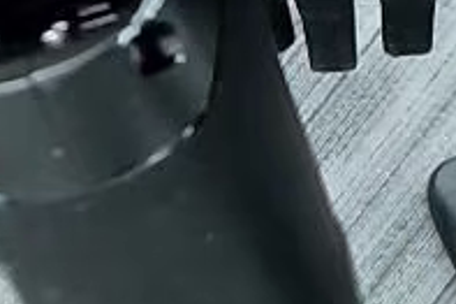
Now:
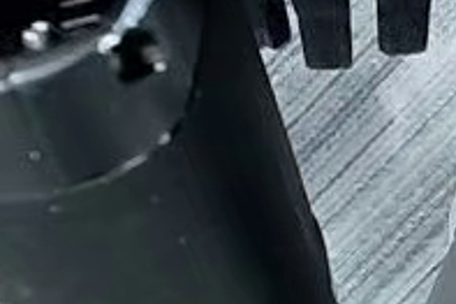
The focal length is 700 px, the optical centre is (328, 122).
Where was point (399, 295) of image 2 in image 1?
out of view
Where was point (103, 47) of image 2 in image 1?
moved
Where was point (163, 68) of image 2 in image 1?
moved
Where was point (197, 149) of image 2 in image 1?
on the gripper
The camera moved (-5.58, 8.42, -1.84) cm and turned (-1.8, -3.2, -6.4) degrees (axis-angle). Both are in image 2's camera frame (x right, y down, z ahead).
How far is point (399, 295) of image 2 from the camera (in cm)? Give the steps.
Same point in image 1: out of view, so can't triangulate
Depth by eye ≈ 58.8 cm
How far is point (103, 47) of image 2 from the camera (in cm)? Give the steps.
Same point in image 1: it moved, so can't triangulate
Depth by eye ≈ 5.7 cm
